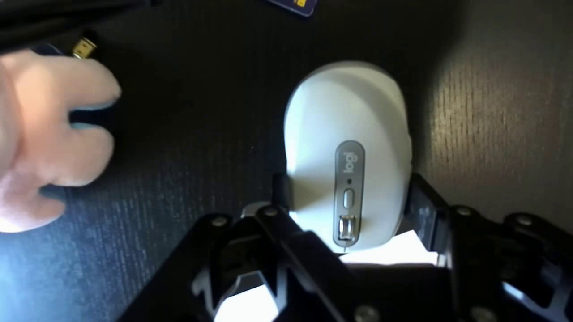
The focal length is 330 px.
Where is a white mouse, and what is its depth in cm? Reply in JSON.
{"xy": [347, 135], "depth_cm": 15.6}
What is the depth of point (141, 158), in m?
0.231
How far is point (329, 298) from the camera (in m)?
0.074
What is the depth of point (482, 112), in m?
0.219
